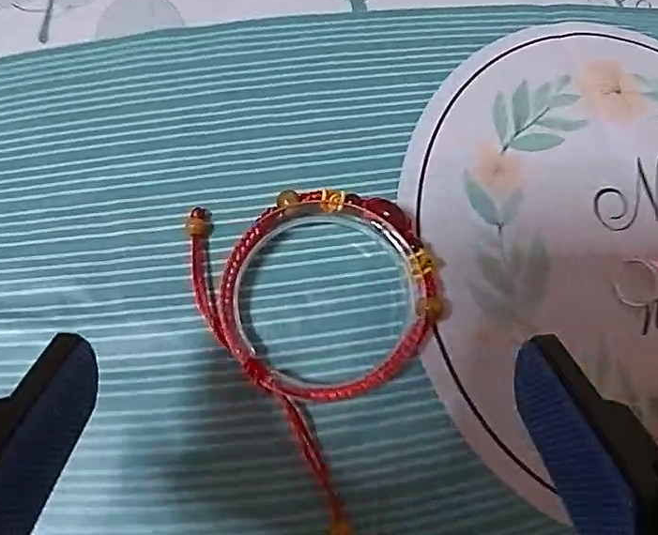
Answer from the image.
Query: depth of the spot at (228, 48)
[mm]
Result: about 199 millimeters
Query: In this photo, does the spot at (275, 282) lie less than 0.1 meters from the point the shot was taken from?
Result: no
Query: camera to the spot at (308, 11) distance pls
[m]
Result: about 0.207 meters
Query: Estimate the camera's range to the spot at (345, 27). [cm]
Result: about 20.6 centimeters
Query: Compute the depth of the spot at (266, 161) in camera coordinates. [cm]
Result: about 18.3 centimeters
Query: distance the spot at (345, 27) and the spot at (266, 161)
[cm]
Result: about 6.7 centimeters
